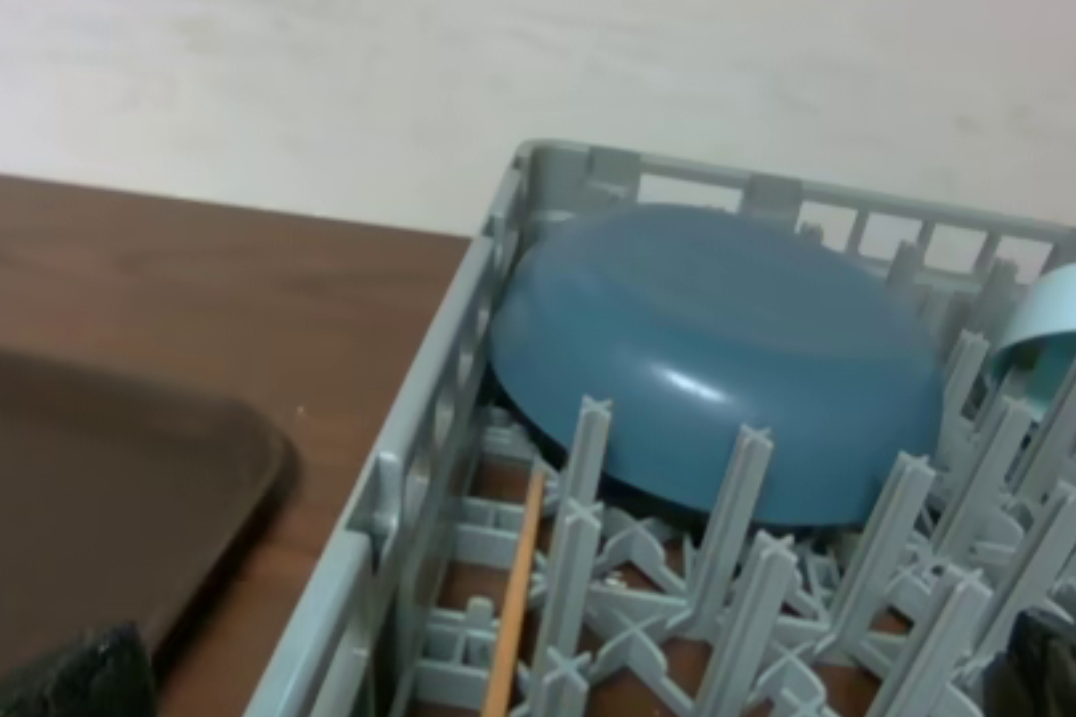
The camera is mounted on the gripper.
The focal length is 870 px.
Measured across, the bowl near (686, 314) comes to 18 centimeters.
